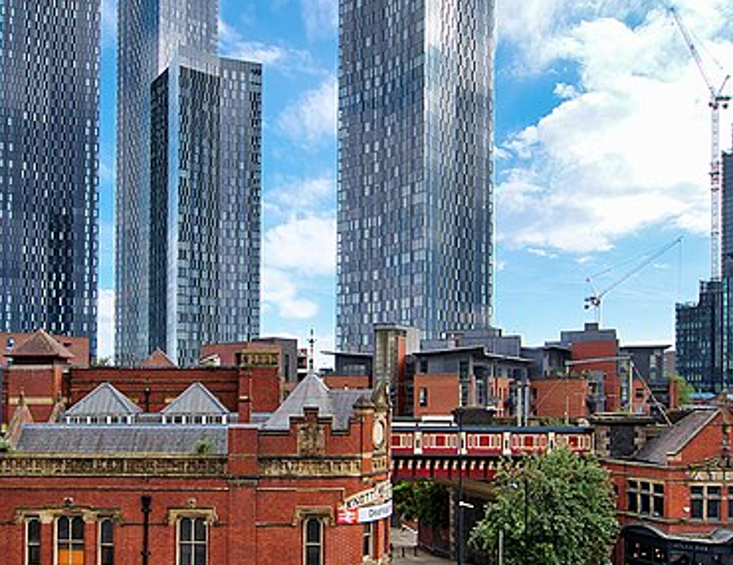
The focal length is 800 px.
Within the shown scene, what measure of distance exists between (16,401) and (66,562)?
65.6 feet

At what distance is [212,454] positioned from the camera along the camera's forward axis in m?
29.1

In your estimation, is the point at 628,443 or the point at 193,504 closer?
the point at 193,504

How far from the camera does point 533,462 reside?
4182 centimetres

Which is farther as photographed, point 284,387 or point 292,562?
point 284,387

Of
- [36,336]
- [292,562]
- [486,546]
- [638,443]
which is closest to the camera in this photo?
[292,562]

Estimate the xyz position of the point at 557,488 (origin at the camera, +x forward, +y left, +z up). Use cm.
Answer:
(3993, -938, -1025)

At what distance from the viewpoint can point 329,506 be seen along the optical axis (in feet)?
94.9

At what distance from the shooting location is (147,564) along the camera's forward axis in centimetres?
2830

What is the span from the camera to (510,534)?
39.7m

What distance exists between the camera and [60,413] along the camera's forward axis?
151ft

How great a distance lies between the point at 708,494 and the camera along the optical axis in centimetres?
4417

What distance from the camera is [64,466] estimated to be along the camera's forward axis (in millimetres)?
28926

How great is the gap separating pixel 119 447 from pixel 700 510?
31.3 metres

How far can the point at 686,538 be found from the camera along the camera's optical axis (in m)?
43.4

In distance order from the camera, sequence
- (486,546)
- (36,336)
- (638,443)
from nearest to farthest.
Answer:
(486,546) → (638,443) → (36,336)

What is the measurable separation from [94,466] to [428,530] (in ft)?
127

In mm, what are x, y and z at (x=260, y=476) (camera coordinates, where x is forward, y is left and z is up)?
(29015, 3920, -7199)

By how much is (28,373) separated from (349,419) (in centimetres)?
2546

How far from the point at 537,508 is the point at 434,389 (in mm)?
40348

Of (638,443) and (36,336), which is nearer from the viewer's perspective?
(638,443)

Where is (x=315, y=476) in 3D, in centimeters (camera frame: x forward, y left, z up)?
(2914, 187, -720)

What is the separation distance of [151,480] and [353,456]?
298 inches
